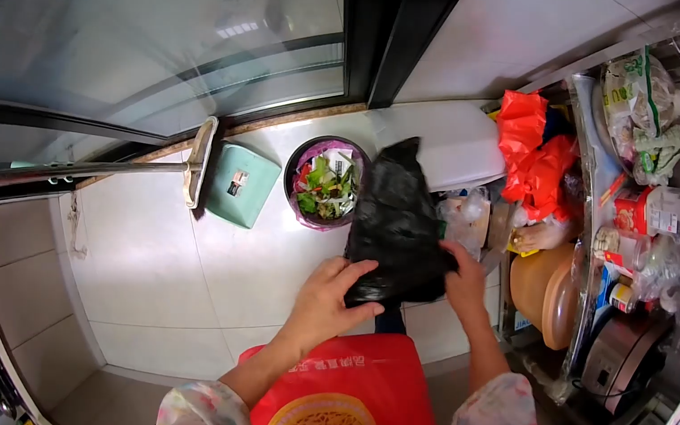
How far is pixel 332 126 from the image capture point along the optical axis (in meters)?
0.941

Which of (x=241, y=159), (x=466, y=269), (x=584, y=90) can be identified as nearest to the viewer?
(x=466, y=269)

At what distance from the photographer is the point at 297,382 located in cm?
43.8

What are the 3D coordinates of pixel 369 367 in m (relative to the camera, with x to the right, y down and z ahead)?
(0.049, 0.269, 0.422)

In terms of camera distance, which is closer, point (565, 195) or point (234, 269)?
point (565, 195)

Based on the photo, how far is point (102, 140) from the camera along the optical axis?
690 millimetres

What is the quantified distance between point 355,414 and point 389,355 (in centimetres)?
14.1

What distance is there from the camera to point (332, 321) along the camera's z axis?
11.88 inches

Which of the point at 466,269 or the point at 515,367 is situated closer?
the point at 466,269

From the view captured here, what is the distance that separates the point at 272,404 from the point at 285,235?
672 millimetres

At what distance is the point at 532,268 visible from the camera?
2.475 ft

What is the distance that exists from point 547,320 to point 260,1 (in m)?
1.376

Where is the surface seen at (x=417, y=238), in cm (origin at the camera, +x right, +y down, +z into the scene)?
(13.3, 4.4, 46.0)

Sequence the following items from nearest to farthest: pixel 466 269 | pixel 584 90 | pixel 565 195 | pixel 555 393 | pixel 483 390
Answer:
pixel 483 390, pixel 466 269, pixel 584 90, pixel 555 393, pixel 565 195

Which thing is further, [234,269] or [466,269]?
[234,269]

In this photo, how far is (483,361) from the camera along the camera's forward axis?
308 millimetres

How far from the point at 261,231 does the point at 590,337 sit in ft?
3.894

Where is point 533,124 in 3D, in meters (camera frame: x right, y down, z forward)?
(0.571, -0.263, 0.641)

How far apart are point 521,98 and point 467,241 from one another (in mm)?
464

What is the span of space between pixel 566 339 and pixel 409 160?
77.9 cm

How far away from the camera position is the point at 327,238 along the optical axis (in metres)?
1.049

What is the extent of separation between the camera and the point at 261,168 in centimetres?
97.7

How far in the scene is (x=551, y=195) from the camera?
658mm
